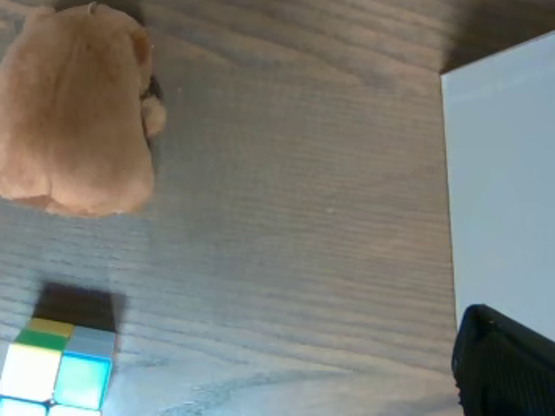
(1) Needed: the hand-frame displacement taking the fingertips to the colour cube at (55, 372). No need to be exact. Write numbers in words.
Solution: seven centimetres to the left; fourteen centimetres down; eleven centimetres forward
(2) Work out how far left or right the brown plush toy at (78, 109) is from the claw. No need to be exact. Write numbers in words.
Solution: six centimetres to the left
(3) How much approach distance remains between the fingertips and the brown plush toy at (78, 109)? No need to be exact. Write numbers in words.
Solution: fourteen centimetres
